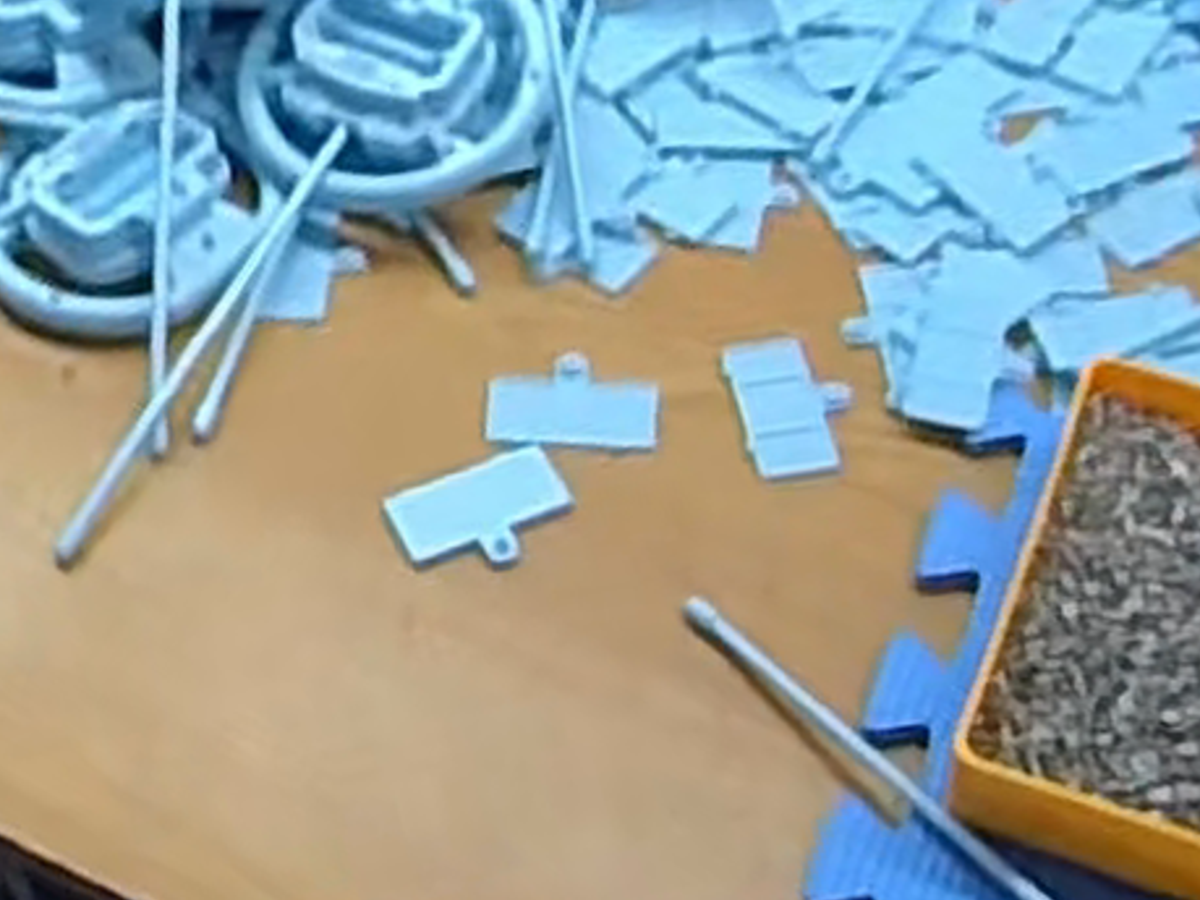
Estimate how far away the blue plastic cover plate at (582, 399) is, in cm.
62.8
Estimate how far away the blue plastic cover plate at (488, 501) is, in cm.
60.2
